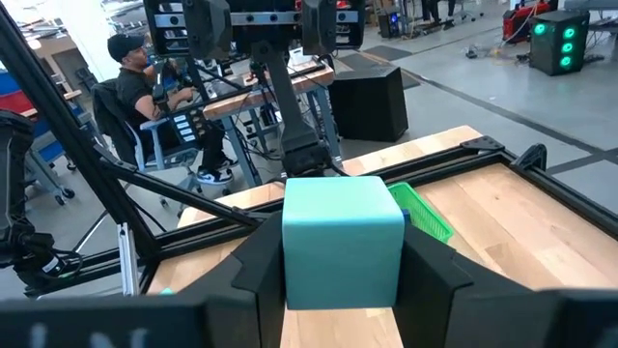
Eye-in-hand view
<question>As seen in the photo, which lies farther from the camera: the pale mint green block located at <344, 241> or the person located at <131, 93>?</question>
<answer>The person</answer>
